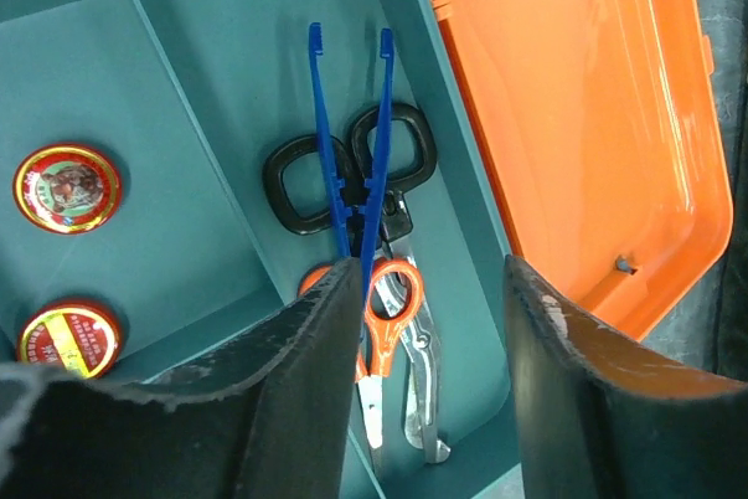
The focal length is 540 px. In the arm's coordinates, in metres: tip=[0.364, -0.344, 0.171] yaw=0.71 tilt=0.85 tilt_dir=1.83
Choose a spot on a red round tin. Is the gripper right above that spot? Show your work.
Red round tin: at (68, 181)
Where the gripper would land: (379, 242)
Error right in the picture ~ -0.090 m
Error up in the picture ~ 0.026 m
Picture right, in the arm's axes = (cos(yaw), sin(yaw)) = (cos(0.71), sin(0.71)) = (0.758, 0.652)
Picture up, in the arm's axes = (-sin(yaw), cos(yaw)) = (-0.652, 0.758)
Move = error right * picture right + error up * picture up = -0.090 * (0.758, 0.652) + 0.026 * (-0.652, 0.758) = (-0.085, -0.039) m
New position = tip + move = (0.364, -0.344) + (-0.085, -0.039) = (0.279, -0.383) m
Distance to move = sqrt((-0.085)**2 + (-0.039)**2) = 0.094 m
Lined up (within 0.02 m)? 0.094 >= 0.02, so no
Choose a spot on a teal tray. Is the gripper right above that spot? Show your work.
Teal tray: at (120, 46)
Where the gripper would land: (379, 242)
Error right in the picture ~ -0.074 m
Error up in the picture ~ 0.064 m
Picture right, in the arm's axes = (cos(yaw), sin(yaw)) = (cos(0.71), sin(0.71)) = (0.758, 0.652)
Picture up, in the arm's axes = (-sin(yaw), cos(yaw)) = (-0.652, 0.758)
Move = error right * picture right + error up * picture up = -0.074 * (0.758, 0.652) + 0.064 * (-0.652, 0.758) = (-0.098, 0.000) m
New position = tip + move = (0.364, -0.344) + (-0.098, 0.000) = (0.266, -0.344) m
Distance to move = sqrt((-0.098)**2 + 0.000**2) = 0.098 m
Lined up (within 0.02 m)? 0.098 >= 0.02, so no
